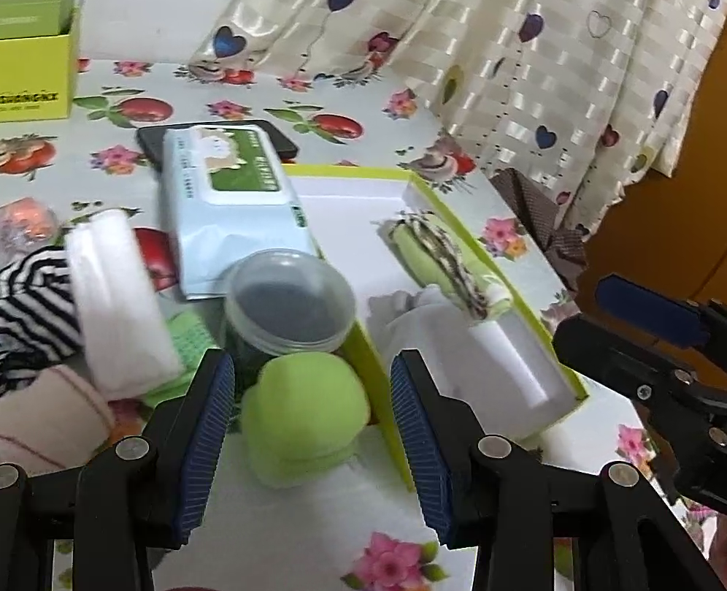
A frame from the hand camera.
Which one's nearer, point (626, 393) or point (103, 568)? point (103, 568)
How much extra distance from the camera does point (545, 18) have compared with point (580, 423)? roughly 13.5 inches
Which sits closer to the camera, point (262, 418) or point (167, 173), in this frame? point (262, 418)
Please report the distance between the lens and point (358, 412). roughly 7.8 inches
